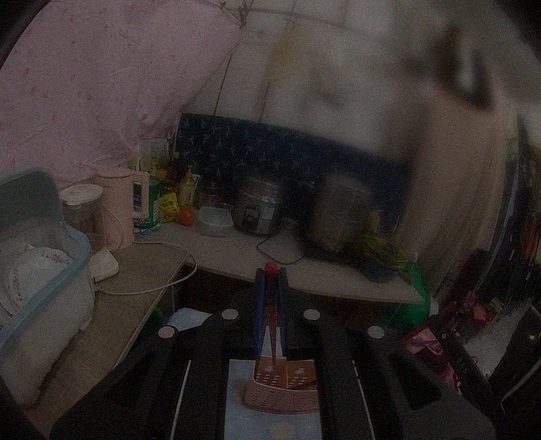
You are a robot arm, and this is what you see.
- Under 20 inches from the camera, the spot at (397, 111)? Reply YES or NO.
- NO
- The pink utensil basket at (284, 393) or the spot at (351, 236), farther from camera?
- the spot at (351, 236)
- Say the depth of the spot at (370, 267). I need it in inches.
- 32.7 inches
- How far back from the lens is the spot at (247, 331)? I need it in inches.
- 2.8 inches
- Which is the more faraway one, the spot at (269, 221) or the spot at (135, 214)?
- the spot at (269, 221)
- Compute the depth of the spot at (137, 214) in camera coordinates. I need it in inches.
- 23.0 inches
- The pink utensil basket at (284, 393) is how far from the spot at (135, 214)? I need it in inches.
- 25.4 inches
